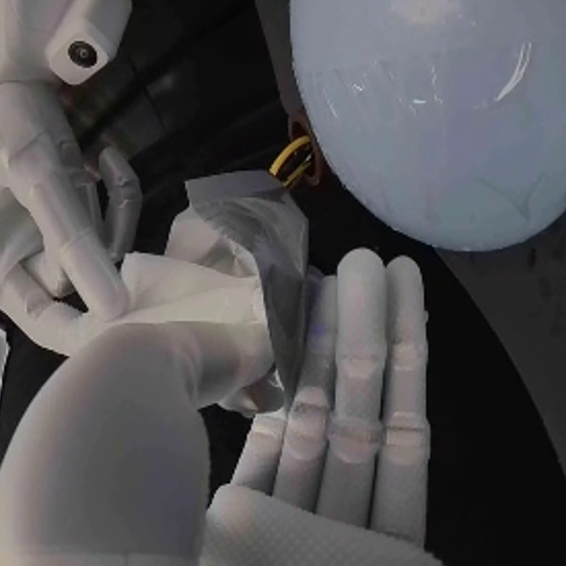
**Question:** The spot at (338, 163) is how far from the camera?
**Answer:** About 15.2 cm.

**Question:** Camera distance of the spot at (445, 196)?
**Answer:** Roughly 11.1 cm.

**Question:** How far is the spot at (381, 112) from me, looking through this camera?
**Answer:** It's roughly 10.8 cm from the lens.

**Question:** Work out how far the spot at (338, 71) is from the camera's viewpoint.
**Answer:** Looks like 11.3 cm.

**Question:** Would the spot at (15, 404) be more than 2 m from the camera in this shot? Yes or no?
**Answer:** No.

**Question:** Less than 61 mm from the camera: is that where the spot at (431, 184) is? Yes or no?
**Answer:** No.

